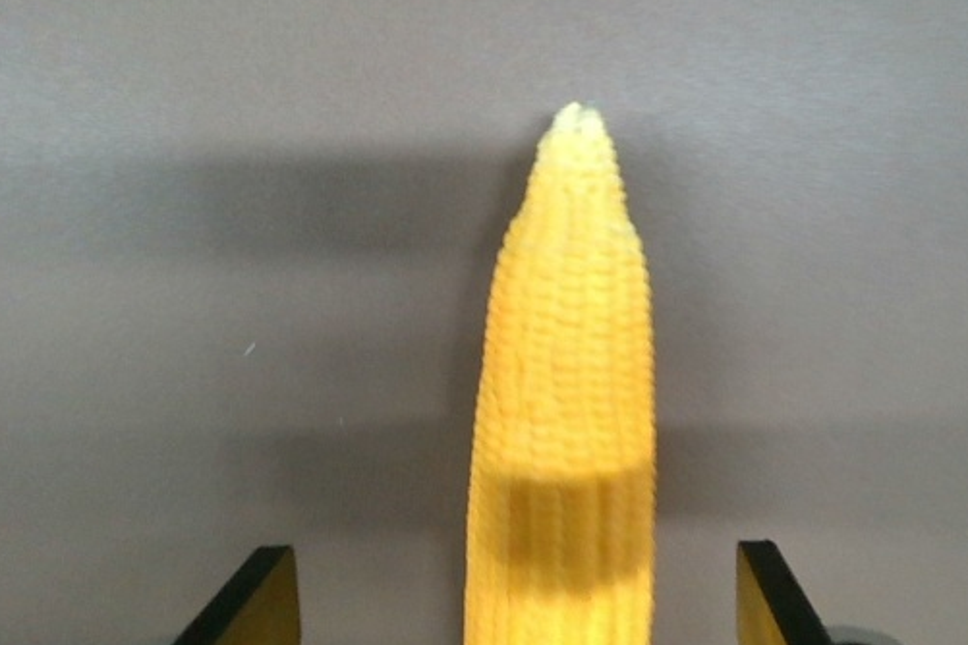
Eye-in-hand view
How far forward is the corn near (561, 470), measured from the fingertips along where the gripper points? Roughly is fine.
1 cm
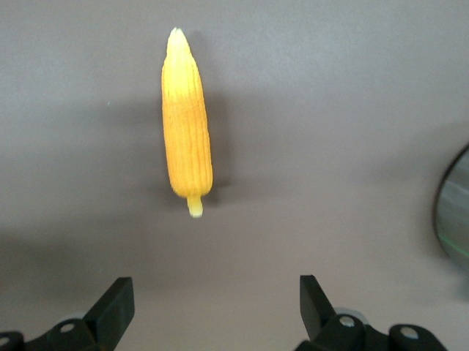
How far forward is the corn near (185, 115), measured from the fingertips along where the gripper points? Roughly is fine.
14 cm
